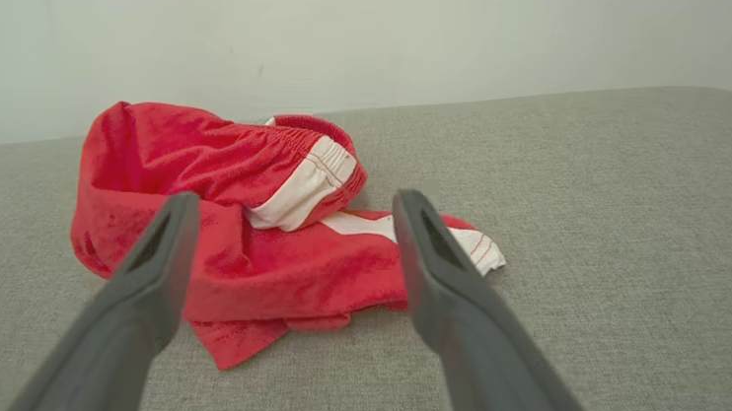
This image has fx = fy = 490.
Input: The surface at column 63, row 186 or the surface at column 384, row 10, farther from camera?
Output: I'd go with the surface at column 384, row 10.
Input: Camera distance of the surface at column 272, row 353, in mm?
Output: I'd say 228 mm.
Input: Out of the surface at column 337, row 186 and the surface at column 36, row 176, which is closer in?
Output: That's the surface at column 337, row 186.
Input: Between the surface at column 515, row 210 and the surface at column 36, row 176, how far is it, in mm?
Output: ~394 mm
Input: How far does the surface at column 674, row 385 lie from the point of view of this shot, in mm?
Output: About 208 mm.
Input: How far is the surface at column 515, row 210 from where the picture was taken, in mm?
Output: 309 mm or so.
Input: What is the Euclidean distance between the surface at column 272, row 353 and the surface at column 674, row 385, in mm?
Output: I'd say 170 mm.
